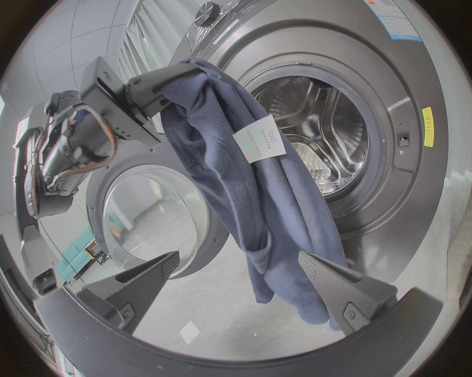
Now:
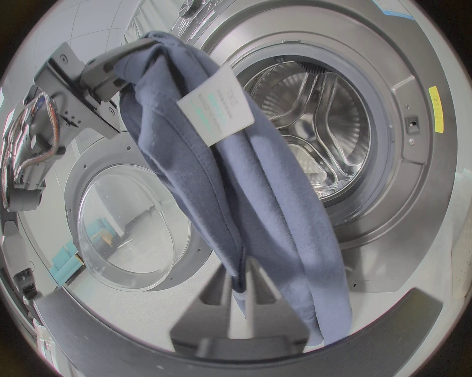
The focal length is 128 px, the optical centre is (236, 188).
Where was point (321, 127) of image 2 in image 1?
[326, 128]
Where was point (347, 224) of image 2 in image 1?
[346, 217]
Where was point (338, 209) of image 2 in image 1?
[339, 204]
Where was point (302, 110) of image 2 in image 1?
[309, 112]
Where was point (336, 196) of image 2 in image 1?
[339, 192]
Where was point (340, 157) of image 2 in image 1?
[343, 155]
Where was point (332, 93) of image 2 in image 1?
[337, 95]
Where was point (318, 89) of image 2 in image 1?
[325, 91]
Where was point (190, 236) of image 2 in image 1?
[207, 228]
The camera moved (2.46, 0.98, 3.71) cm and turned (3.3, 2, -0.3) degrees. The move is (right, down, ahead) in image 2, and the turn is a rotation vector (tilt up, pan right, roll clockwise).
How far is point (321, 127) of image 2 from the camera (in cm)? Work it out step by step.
In image 1: (326, 128)
Lens distortion: too large to triangulate
Depth ≈ 33.9 cm
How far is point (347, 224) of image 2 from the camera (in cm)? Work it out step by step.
In image 1: (346, 217)
Lens distortion: too large to triangulate
Depth ≈ 18.0 cm
